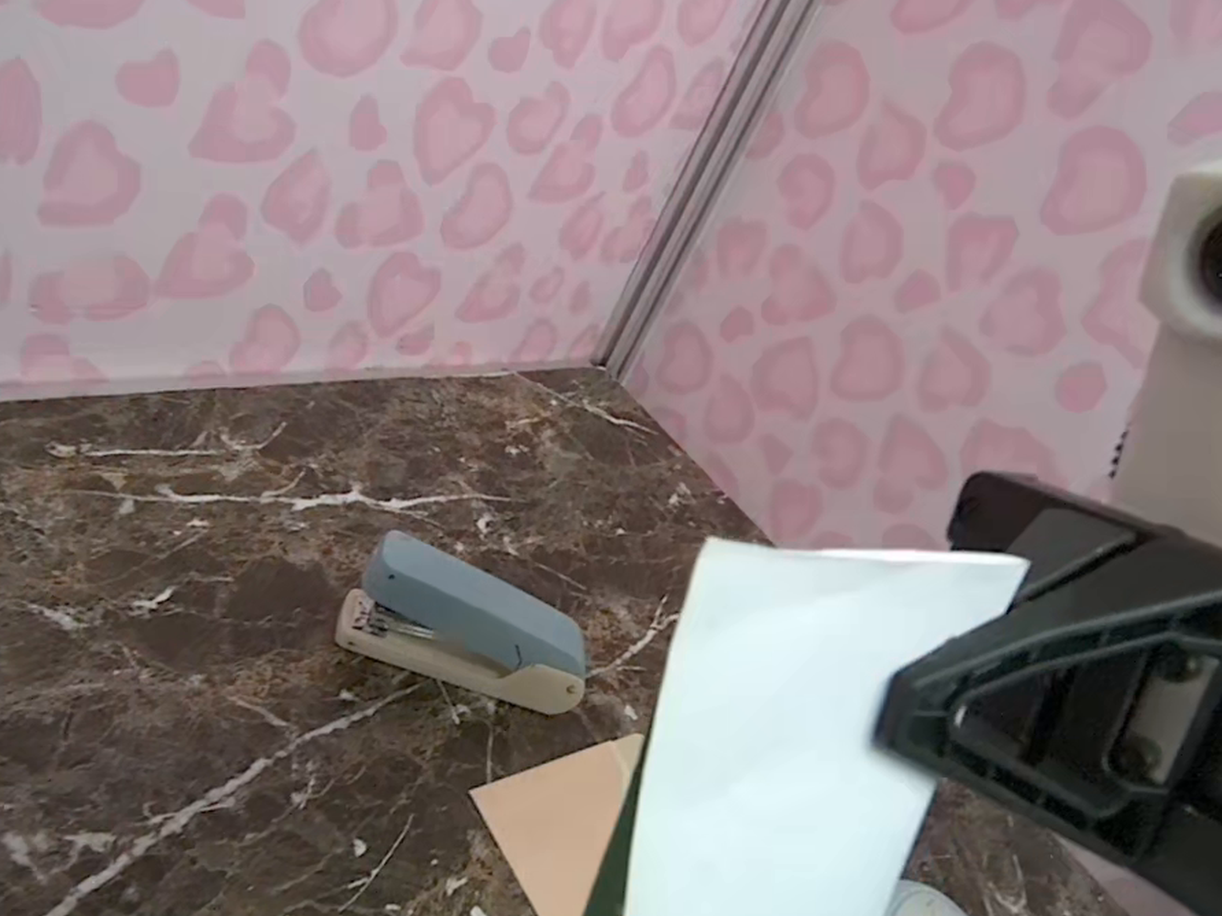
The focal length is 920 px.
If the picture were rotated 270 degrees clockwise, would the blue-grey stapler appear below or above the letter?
Below
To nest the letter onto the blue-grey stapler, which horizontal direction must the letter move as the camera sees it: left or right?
Left
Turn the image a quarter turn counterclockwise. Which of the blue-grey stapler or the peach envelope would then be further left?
The blue-grey stapler
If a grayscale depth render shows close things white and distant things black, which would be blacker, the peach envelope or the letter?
The peach envelope
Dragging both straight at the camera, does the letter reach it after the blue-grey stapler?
No
